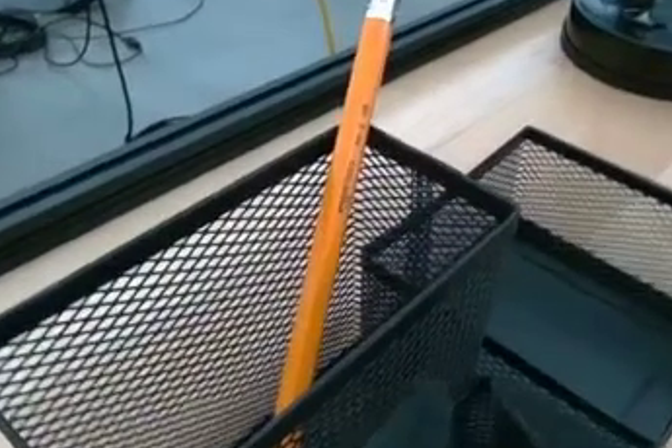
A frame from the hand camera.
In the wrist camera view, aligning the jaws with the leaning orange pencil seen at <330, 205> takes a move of one inch to the left and one inch up.
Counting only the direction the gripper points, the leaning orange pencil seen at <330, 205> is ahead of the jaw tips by two inches.
